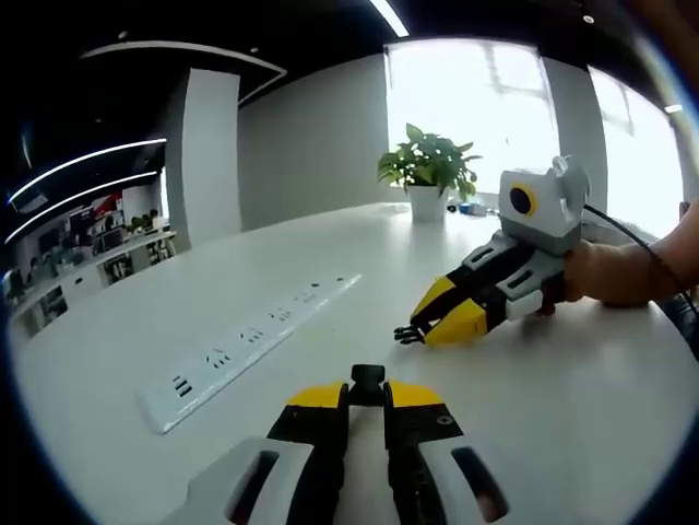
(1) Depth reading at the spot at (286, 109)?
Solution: ~2.23 metres
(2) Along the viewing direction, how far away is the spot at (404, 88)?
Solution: ~1.79 metres
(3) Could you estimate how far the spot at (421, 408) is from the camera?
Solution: ~0.08 metres
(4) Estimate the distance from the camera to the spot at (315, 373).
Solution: ~0.16 metres
